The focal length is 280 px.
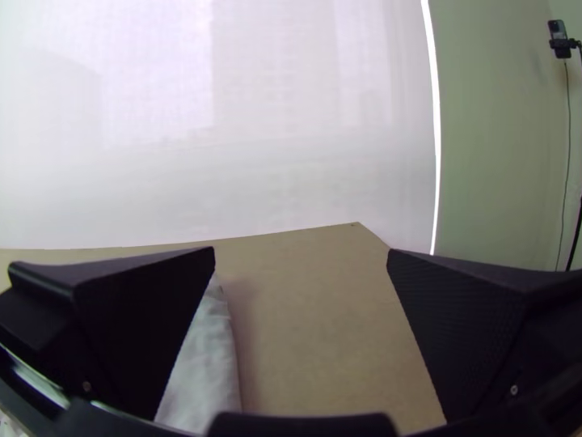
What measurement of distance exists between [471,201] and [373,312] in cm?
49.4

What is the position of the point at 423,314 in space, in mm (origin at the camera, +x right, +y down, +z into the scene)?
(43, 33, 81)

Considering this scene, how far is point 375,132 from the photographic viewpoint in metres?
0.605

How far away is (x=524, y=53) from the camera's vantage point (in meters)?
0.323

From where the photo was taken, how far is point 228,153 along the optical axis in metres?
0.549

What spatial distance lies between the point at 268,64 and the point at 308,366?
541mm

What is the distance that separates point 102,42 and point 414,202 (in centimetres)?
86.8

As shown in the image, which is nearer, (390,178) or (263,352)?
(263,352)

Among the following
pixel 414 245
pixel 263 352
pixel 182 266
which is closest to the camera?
pixel 182 266

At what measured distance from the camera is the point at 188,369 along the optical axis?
218mm

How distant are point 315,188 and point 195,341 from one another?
433 millimetres

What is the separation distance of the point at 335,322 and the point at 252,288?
0.134 m

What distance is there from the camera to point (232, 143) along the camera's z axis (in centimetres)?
54.5

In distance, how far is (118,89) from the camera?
46.2cm

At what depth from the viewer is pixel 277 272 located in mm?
422

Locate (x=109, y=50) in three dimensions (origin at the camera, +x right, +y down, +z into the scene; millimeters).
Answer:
(-408, -350, 428)

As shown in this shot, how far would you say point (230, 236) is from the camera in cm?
59.3

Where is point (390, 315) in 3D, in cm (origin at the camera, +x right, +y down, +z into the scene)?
(11.2, 11.5, 29.4)

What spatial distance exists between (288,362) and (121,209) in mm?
490

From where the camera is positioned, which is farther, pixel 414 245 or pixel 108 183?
pixel 414 245

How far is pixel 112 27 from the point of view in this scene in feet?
1.346

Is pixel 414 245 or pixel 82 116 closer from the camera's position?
pixel 82 116

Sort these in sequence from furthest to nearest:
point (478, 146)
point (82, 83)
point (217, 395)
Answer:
point (478, 146) > point (82, 83) > point (217, 395)
